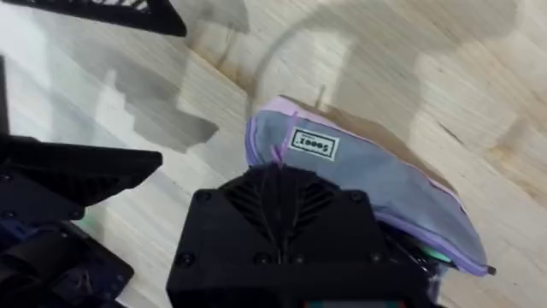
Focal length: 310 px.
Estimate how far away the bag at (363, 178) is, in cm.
24.7
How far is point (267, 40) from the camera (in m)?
0.290
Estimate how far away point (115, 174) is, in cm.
21.7
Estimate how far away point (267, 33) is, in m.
0.288
